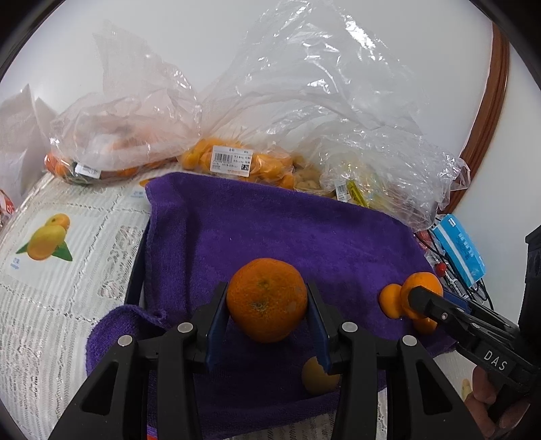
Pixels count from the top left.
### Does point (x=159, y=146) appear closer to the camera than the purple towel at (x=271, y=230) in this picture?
Yes

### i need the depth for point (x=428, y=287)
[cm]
12.9

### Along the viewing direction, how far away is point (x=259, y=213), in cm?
22.5

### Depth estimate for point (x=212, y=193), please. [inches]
8.0

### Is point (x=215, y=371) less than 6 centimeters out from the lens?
No

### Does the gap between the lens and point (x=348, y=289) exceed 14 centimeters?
Yes

